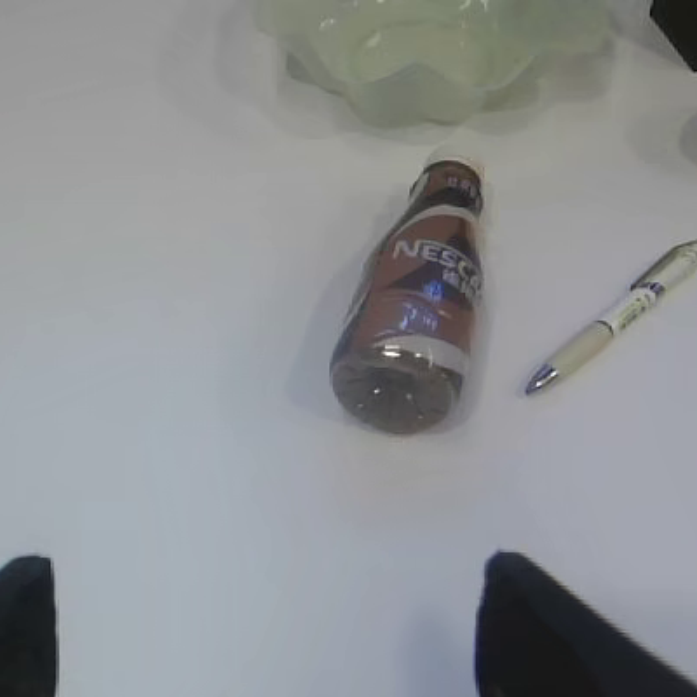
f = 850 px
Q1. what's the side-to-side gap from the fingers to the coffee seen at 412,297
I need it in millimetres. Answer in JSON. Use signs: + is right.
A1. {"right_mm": 65}

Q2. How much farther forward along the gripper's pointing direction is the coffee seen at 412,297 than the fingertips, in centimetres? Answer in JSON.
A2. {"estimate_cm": 25.9}

